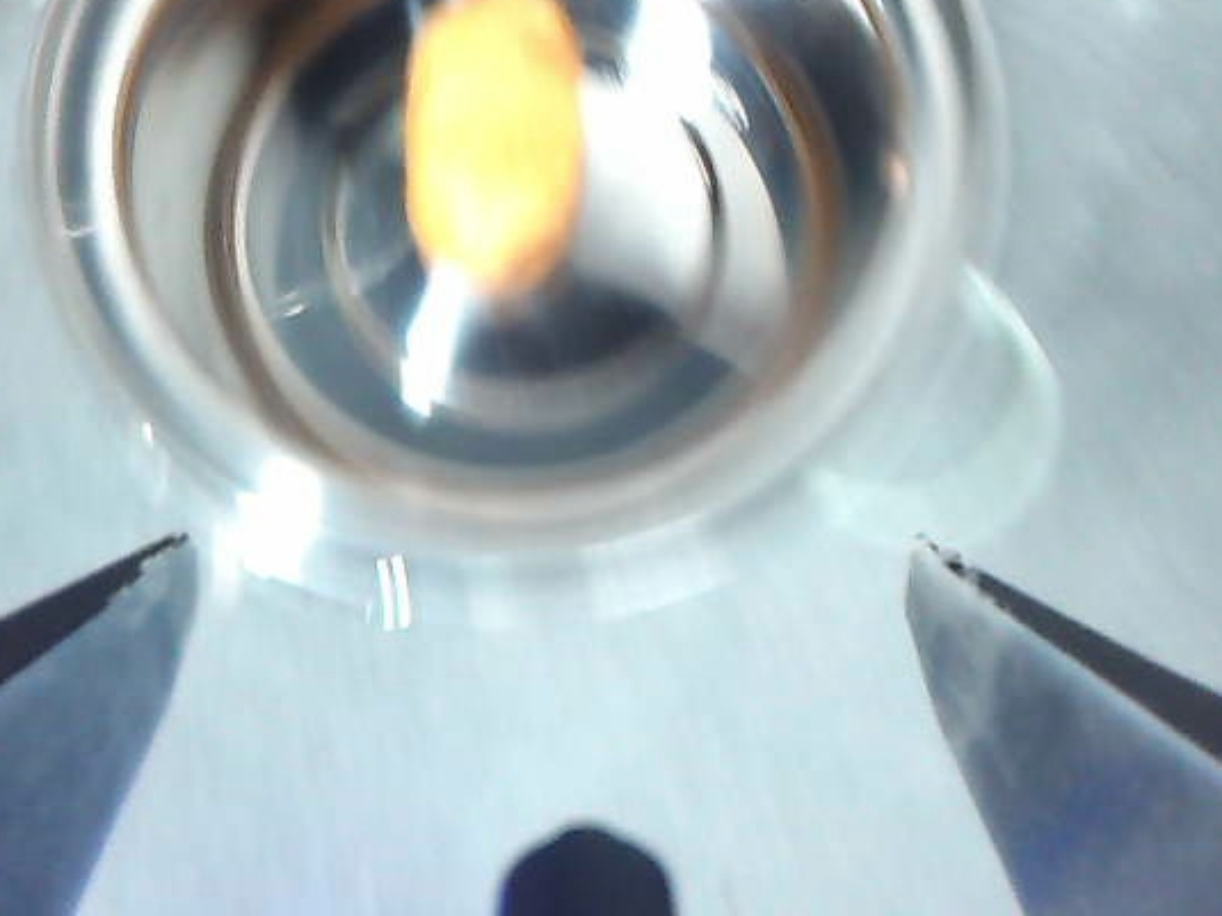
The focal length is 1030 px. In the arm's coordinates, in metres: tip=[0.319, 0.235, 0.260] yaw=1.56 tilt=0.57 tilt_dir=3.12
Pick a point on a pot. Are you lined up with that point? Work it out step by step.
Pot: pixel (339, 323)
Going straight down, the gripper lands at: (562, 565)
Error right in the image ≈ -0.074 m
Error up in the image ≈ 0.078 m
Image right, in the arm's axes = (cos(yaw), sin(yaw)) = (cos(1.56), sin(1.56)) = (0.011, 1.000)
Image up, in the arm's axes = (-sin(yaw), cos(yaw)) = (-1.000, 0.011)
Move = error right · image right + error up · image up = -0.074 · (0.011, 1.000) + 0.078 · (-1.000, 0.011) = (-0.079, -0.073) m
New position = tip + move = (0.319, 0.235) + (-0.079, -0.073) = (0.240, 0.162) m
Length of the move = √((-0.079)² + (-0.073)²) = 0.108 m
Lined up (within 0.02 m)? 0.108 ≥ 0.02, so no
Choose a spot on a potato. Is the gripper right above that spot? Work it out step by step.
Potato: pixel (494, 129)
Going straight down, the gripper lands at: (562, 565)
Error right in the image ≈ -0.020 m
Error up in the image ≈ 0.117 m
Image right, in the arm's axes = (cos(yaw), sin(yaw)) = (cos(1.56), sin(1.56)) = (0.011, 1.000)
Image up, in the arm's axes = (-sin(yaw), cos(yaw)) = (-1.000, 0.011)
Move = error right · image right + error up · image up = -0.020 · (0.011, 1.000) + 0.117 · (-1.000, 0.011) = (-0.117, -0.019) m
New position = tip + move = (0.319, 0.235) + (-0.117, -0.019) = (0.202, 0.216) m
Length of the move = √((-0.117)² + (-0.019)²) = 0.119 m
Lined up (within 0.02 m)? 0.119 ≥ 0.02, so no
